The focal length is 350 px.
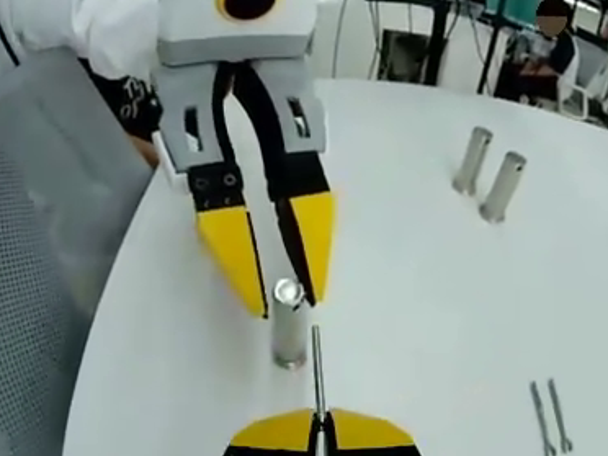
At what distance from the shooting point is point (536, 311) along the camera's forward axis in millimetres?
208

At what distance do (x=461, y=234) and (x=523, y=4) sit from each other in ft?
5.769

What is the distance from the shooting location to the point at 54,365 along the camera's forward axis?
0.587 feet

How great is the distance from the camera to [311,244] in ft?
0.481

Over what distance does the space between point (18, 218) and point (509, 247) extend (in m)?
0.379

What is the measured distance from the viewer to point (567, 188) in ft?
1.105

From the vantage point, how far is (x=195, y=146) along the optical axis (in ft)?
0.475

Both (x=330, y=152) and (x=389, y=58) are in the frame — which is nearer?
(x=330, y=152)

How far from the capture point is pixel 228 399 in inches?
6.50

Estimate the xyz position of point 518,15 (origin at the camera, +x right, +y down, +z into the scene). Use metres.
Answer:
(1.066, -1.100, 1.253)

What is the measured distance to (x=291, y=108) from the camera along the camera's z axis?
167 mm

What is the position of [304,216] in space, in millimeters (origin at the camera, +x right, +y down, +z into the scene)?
(0, -5, 149)

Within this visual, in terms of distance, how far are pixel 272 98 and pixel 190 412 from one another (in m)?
0.166

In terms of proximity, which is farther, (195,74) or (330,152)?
(330,152)

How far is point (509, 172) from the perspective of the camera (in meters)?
0.246

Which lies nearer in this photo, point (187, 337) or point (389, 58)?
point (187, 337)

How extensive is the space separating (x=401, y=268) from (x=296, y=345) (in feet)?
0.348
